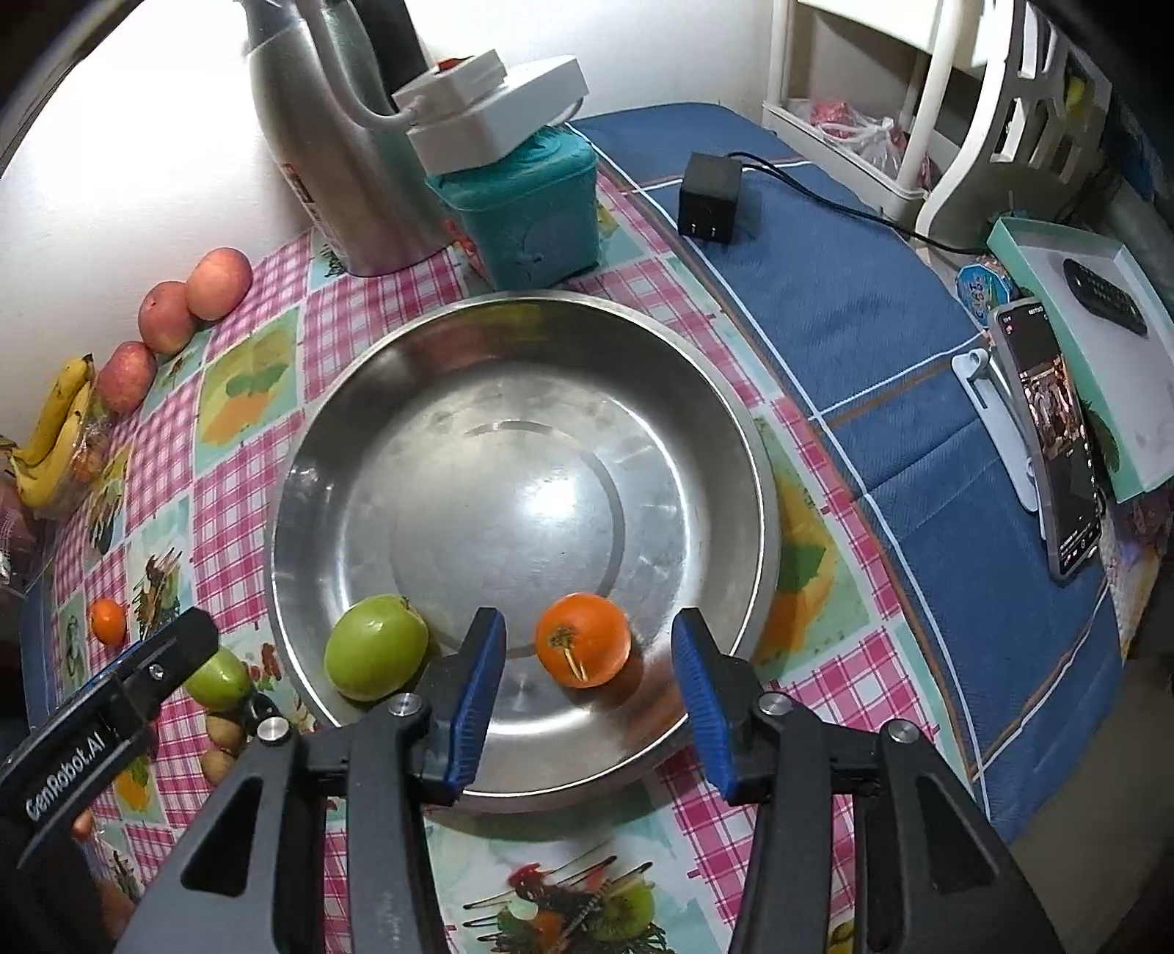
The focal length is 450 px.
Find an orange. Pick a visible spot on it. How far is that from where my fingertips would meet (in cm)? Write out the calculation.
Where the fingertips would meet: at (588, 628), depth: about 12.9 cm
Orange: at (580, 641), depth: about 15.3 cm
Forward = object depth - fingertip depth = 15.3 - 12.9 = 2.4 cm
Right of the fingertips: about -0.3 cm
Down from the fingertips: about 1.1 cm
Straight-line distance = sqrt(forward^2 + right^2 + down^2) = sqrt(2.4^2 + (-0.3)^2 + 1.1^2) = 2.7 cm
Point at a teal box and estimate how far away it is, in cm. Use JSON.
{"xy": [523, 220], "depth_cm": 19.5}
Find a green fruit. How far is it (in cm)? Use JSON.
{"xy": [376, 643], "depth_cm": 16.1}
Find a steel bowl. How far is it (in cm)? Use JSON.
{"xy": [515, 452], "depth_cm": 21.9}
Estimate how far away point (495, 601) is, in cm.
19.7
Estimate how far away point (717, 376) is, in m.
0.182
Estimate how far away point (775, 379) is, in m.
0.217
